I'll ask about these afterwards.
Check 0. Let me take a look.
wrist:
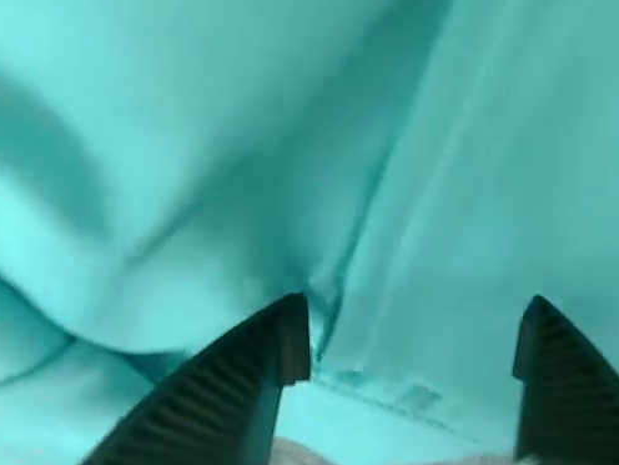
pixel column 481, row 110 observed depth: 0.117 m
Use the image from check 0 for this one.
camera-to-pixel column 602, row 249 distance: 0.130 m
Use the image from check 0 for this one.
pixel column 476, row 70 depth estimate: 0.114 m
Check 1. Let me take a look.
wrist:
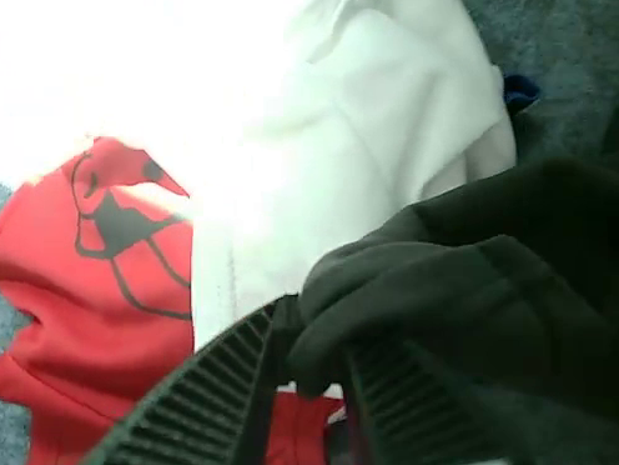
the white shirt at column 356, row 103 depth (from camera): 0.205 m
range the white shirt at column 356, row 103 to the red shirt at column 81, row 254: 0.140 m
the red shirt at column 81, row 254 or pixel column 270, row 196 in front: pixel column 270, row 196
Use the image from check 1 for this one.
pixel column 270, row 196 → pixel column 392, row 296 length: 0.103 m
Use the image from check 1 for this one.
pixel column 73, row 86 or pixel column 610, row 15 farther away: pixel column 73, row 86
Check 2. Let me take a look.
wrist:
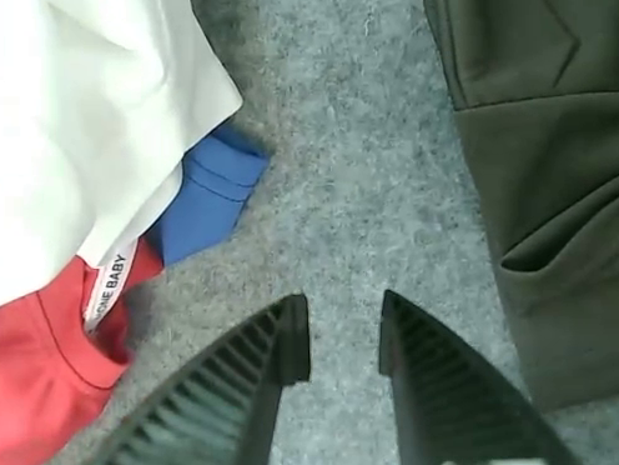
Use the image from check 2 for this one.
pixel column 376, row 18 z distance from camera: 0.188 m
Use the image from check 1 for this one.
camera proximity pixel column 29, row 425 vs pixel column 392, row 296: pixel column 392, row 296
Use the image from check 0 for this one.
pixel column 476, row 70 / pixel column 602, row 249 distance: 0.053 m
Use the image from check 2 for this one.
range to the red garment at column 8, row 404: 0.205 m
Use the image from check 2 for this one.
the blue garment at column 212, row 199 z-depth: 0.198 m
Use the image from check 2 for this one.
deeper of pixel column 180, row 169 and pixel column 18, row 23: pixel column 180, row 169
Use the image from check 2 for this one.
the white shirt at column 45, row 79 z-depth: 0.140 m
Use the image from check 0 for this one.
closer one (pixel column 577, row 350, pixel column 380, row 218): pixel column 577, row 350
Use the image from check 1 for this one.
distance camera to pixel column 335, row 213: 0.200 m
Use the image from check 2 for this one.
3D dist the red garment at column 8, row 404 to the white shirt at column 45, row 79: 0.124 m
